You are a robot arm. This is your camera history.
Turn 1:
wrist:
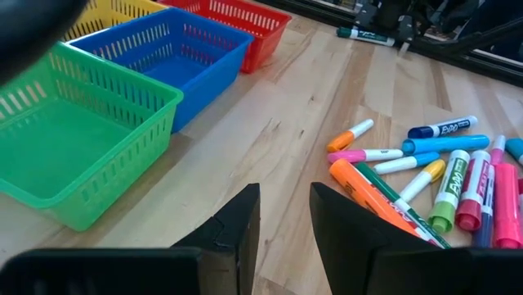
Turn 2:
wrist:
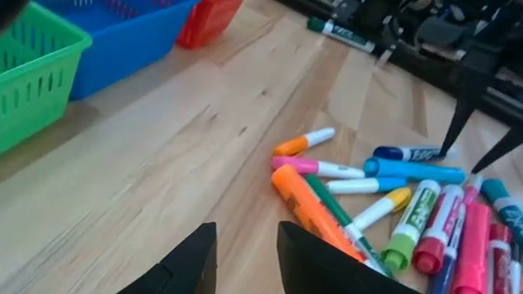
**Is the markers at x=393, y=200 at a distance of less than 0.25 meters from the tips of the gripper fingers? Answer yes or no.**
Yes.

